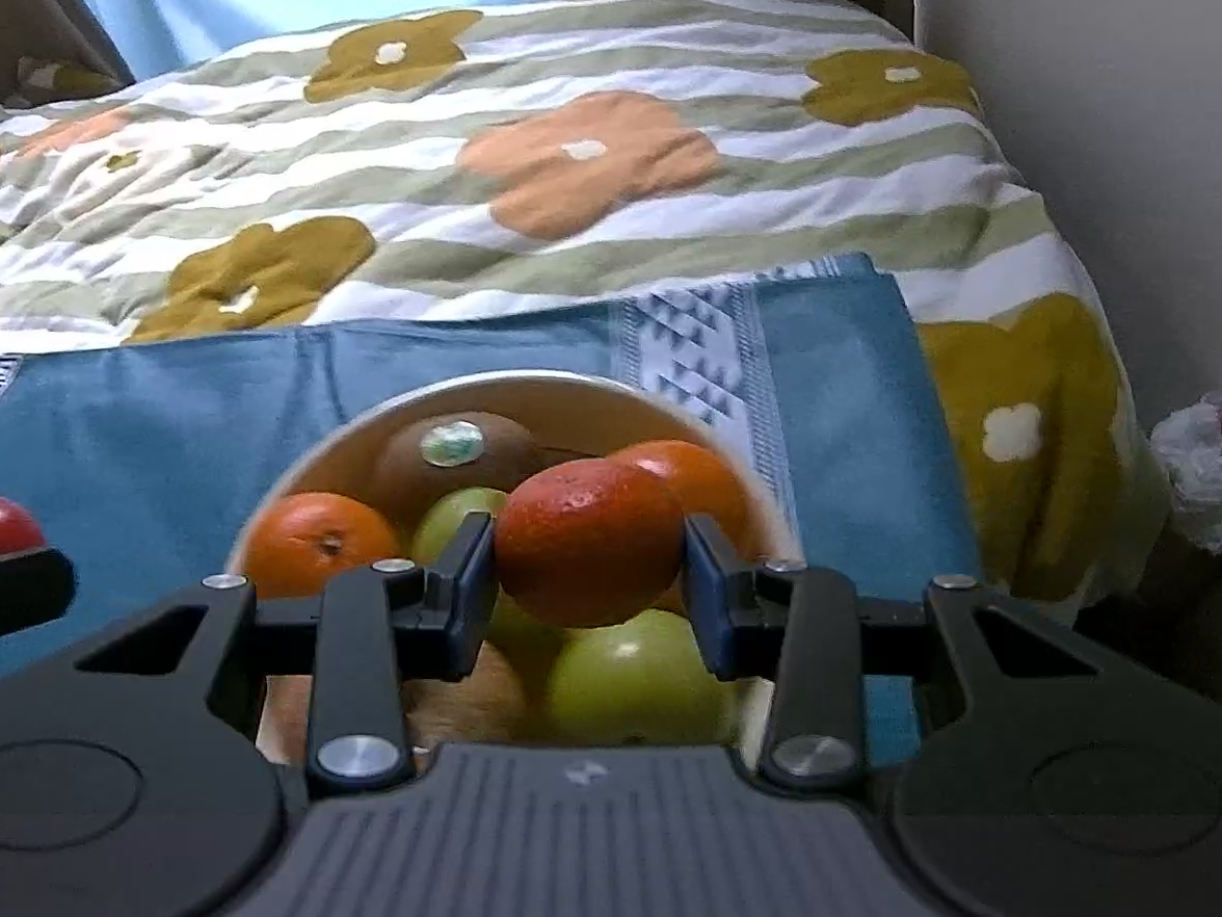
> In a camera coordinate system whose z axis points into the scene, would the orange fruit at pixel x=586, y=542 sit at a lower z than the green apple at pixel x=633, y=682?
Yes
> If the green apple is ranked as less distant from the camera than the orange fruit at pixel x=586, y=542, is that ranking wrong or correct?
Wrong
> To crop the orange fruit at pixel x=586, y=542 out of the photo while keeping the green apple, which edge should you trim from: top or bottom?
Top
